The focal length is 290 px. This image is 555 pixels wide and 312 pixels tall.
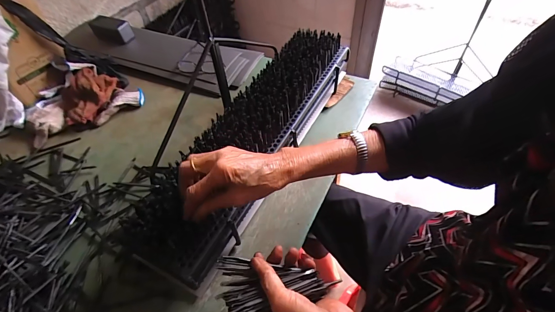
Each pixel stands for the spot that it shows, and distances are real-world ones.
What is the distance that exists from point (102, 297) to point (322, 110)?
54.2cm

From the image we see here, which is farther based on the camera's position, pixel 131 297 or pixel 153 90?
pixel 153 90

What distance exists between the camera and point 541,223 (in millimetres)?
216

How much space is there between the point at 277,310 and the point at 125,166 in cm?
47.8

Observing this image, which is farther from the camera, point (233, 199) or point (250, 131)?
point (250, 131)

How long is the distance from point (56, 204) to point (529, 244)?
0.70 metres

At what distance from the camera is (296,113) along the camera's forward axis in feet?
1.84

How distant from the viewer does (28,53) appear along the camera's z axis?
2.323ft

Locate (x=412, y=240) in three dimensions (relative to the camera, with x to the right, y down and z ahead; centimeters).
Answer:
(21.5, 13.5, 46.4)

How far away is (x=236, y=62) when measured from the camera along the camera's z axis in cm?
81.0

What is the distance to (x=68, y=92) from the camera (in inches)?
28.41

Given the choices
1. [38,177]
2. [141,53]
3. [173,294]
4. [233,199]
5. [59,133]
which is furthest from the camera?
[141,53]

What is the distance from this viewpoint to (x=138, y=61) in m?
0.86

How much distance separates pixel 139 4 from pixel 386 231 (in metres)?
1.36

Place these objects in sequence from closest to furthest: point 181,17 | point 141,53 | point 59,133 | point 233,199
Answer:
point 233,199, point 59,133, point 141,53, point 181,17

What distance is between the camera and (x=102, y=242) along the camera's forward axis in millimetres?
508

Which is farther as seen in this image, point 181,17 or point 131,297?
point 181,17

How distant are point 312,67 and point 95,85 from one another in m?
0.54

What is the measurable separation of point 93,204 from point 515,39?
9.235ft

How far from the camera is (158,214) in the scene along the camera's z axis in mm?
395

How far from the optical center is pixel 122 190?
572mm

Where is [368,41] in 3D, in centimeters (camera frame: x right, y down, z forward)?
(44.3, -55.9, 142.7)

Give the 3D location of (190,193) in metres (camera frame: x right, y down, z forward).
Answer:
(-0.102, 0.044, 0.344)
